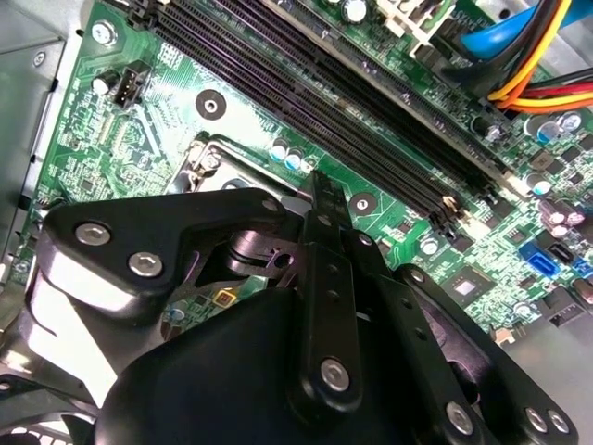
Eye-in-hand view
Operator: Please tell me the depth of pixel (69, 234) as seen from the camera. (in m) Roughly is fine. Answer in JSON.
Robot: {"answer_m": 0.07}
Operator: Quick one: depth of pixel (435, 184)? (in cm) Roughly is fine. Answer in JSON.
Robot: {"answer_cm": 15}
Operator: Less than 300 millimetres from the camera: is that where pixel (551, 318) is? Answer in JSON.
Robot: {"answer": true}
